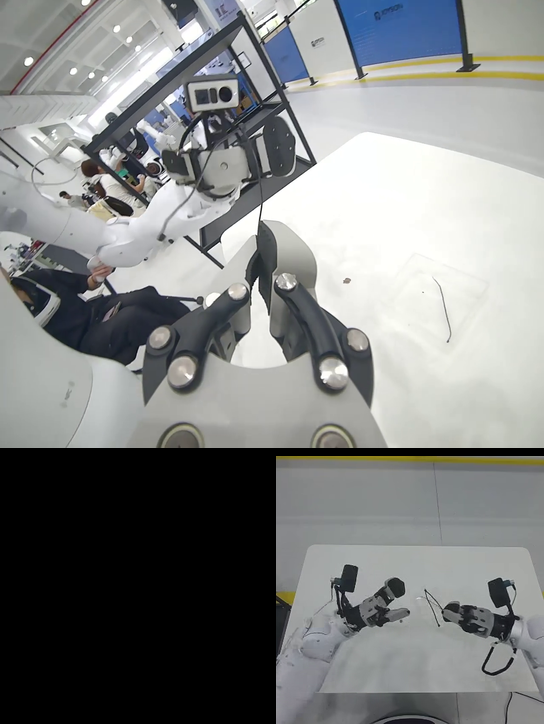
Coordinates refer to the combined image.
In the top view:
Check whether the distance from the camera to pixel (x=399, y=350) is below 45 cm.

yes

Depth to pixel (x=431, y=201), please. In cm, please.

Close to 36.9 cm.

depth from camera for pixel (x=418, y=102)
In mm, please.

It's about 1725 mm away.

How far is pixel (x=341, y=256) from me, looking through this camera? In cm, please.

Maybe 40.4 cm.

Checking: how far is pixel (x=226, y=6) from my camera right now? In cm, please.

328.4 cm from the camera.

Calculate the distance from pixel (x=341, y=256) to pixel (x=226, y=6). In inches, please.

~192.9 in

